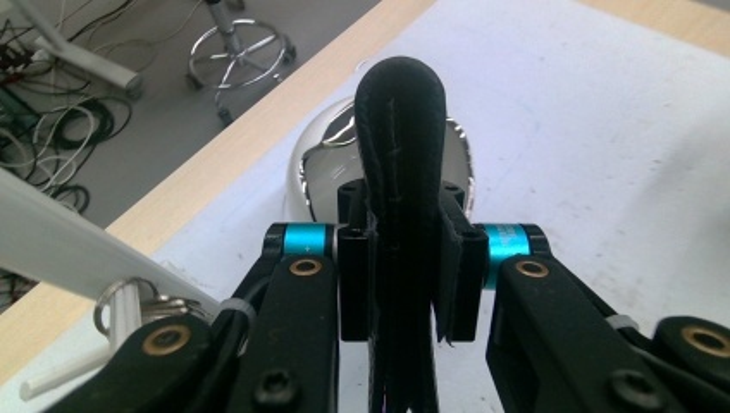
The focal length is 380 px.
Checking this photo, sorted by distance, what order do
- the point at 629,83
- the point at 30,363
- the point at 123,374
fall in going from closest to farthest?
the point at 123,374 → the point at 30,363 → the point at 629,83

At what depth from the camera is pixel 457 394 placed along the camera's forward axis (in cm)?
26.8

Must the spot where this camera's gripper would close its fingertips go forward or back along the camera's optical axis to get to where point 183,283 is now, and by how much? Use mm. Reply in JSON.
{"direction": "forward", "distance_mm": 18}

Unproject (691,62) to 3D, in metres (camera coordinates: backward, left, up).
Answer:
(-0.406, -0.356, 0.158)

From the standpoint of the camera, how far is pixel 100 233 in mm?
112

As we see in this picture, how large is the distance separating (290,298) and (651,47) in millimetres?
527

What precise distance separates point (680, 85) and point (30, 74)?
1.925 metres

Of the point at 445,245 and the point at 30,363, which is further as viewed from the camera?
the point at 30,363

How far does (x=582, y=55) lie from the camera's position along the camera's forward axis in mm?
420

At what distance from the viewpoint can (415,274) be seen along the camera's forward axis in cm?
9.0

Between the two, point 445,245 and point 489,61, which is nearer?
point 445,245

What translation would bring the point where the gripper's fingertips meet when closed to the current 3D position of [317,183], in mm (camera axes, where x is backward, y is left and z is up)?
(-125, 40, 22)

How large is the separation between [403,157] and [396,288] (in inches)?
1.23

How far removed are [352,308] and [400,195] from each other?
2.9 centimetres

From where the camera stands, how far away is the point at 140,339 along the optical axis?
61 millimetres

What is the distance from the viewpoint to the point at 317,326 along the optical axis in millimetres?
60

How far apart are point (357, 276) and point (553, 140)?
348 mm

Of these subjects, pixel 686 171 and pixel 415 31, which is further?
pixel 415 31

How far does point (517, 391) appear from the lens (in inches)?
2.80

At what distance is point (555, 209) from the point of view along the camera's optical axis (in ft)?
1.093

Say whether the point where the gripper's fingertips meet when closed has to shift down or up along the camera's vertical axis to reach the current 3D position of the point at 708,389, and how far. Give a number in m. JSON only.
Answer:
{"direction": "down", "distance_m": 0.018}

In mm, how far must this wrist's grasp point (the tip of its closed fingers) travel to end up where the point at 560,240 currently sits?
260

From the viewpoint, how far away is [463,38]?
1.450ft

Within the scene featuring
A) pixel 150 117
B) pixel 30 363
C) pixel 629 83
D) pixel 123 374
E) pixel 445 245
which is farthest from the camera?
pixel 150 117

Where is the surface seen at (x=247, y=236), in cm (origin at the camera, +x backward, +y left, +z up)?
(-33.6, 10.6, -2.7)

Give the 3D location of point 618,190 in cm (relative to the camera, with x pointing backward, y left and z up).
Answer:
(-33.8, -23.1, 1.5)
